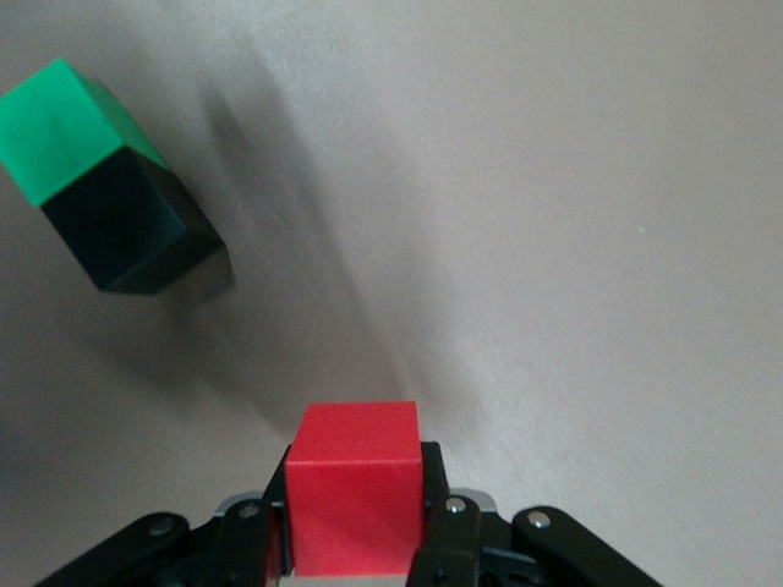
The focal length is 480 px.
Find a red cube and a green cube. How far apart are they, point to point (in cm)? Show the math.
Red cube: at (355, 482), depth ≈ 11.7 cm
Green cube: at (61, 122), depth ≈ 14.9 cm
Gap in the image plane ≈ 14.0 cm
Depth gap = 14.9 - 11.7 = 3.2 cm
Total distance = sqrt(gap in the image plane^2 + depth gap^2) = sqrt(14.0^2 + 3.2^2) = 14.4 cm
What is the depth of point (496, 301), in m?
0.186
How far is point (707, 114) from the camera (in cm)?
18.8
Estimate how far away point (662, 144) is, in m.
0.187
